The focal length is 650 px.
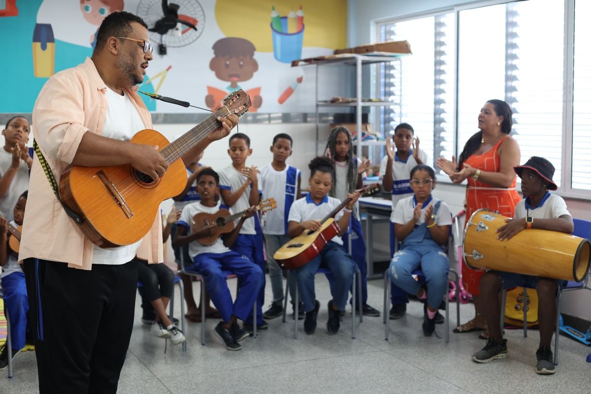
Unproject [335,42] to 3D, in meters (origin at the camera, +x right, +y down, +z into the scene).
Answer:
(0.40, -1.57, 6.57)

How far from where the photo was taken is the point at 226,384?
11.0 feet

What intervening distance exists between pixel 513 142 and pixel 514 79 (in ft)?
3.51

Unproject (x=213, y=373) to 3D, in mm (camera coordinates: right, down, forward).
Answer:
(-446, 959, 3529)

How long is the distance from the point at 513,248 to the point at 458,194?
5.81ft

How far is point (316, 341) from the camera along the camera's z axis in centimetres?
409

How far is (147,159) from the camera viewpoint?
6.15ft

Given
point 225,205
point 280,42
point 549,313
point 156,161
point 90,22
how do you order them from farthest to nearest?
point 280,42
point 90,22
point 225,205
point 549,313
point 156,161

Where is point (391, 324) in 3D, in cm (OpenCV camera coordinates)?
(66, 87, 443)

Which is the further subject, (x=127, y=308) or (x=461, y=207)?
(x=461, y=207)

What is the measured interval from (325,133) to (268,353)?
3.08m

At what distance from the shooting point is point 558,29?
15.1 feet

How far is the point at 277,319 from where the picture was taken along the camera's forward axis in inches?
181

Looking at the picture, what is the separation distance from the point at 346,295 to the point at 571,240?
1419 mm

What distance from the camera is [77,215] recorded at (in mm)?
1833

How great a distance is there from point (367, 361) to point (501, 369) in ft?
2.40

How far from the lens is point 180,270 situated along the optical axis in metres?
4.41

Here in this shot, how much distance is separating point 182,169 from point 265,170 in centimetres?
256

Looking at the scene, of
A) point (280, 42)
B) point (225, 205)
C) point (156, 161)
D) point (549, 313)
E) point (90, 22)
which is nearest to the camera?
point (156, 161)

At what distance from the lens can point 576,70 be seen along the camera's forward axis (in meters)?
4.45

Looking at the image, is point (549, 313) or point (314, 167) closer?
point (549, 313)

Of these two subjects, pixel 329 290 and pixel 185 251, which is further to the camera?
pixel 329 290

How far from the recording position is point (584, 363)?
11.9 feet
